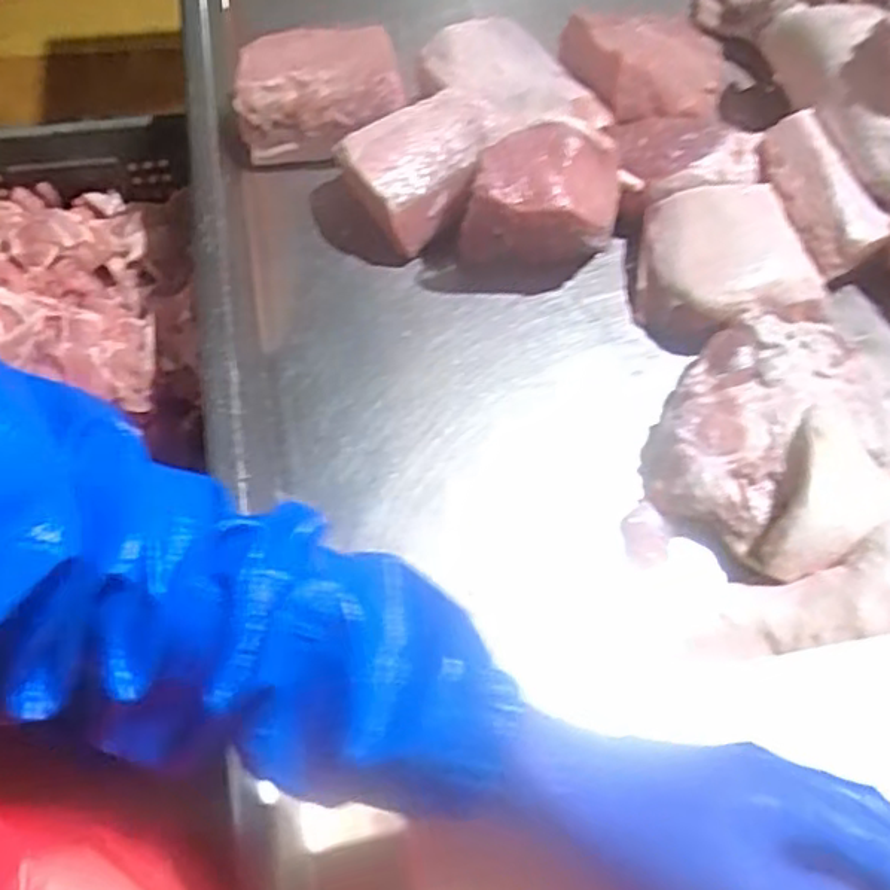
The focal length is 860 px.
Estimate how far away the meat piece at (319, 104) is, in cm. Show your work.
Opposite edges: (232, 99), (406, 99)
Actual size ~ 15.9 cm
Size in pixels = 406 - 232 = 174 px
Depth = focal length * actual size / size in pixels = 860 * 15.9 / 174 = 78.6 cm
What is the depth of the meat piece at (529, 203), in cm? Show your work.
Opposite edges: (469, 196), (620, 196)
Actual size ~ 12.4 cm
Size in pixels = 620 - 469 = 151 px
Depth = focal length * actual size / size in pixels = 860 * 12.4 / 151 = 70.6 cm
